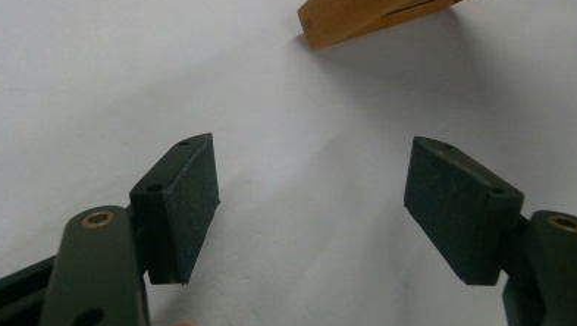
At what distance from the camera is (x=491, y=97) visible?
0.175 meters

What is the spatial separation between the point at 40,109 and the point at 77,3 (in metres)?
0.062

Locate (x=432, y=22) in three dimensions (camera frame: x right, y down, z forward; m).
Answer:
(0.091, -0.088, 0.200)

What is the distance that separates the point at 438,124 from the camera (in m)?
0.158

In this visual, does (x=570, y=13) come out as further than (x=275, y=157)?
Yes

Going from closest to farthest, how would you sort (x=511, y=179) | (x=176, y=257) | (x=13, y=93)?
1. (x=176, y=257)
2. (x=13, y=93)
3. (x=511, y=179)

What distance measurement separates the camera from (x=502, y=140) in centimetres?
16.1

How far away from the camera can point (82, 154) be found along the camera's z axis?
0.117 meters

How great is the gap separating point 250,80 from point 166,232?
0.099m

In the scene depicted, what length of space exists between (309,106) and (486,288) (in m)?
0.103

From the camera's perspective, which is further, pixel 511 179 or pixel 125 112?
pixel 511 179

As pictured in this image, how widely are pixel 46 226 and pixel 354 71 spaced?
0.480 ft

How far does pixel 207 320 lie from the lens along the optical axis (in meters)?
0.099

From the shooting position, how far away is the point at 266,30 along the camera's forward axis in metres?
0.167

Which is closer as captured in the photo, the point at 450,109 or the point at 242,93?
the point at 242,93

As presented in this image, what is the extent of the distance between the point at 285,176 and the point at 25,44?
12.3 cm

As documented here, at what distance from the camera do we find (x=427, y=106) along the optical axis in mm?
163

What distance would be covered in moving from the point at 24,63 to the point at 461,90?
0.208 meters

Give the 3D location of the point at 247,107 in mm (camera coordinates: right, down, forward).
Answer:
(-18, -24, 141)

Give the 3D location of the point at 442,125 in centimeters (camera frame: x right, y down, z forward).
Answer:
(7.7, -1.9, 15.8)

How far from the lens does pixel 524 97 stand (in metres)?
0.180

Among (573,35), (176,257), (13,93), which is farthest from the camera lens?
(573,35)

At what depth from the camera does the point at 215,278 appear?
10.5 centimetres
